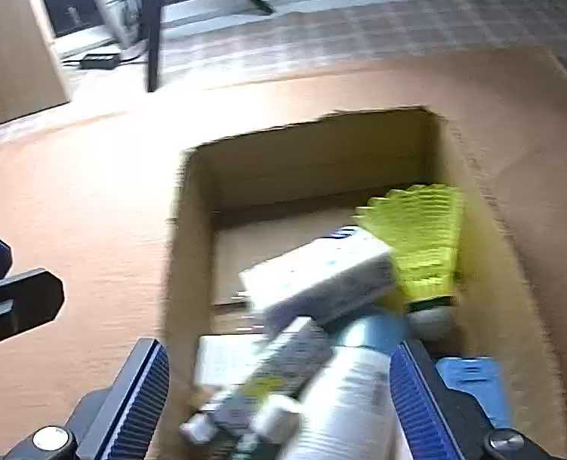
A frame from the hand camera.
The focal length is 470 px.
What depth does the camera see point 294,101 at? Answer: 40.9 centimetres
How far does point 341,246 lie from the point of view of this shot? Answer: 24.5 centimetres
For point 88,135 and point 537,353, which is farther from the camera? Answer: Point 88,135
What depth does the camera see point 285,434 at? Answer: 19.3 centimetres
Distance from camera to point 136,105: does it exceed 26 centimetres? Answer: Yep
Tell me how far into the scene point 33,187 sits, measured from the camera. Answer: 40.4 centimetres
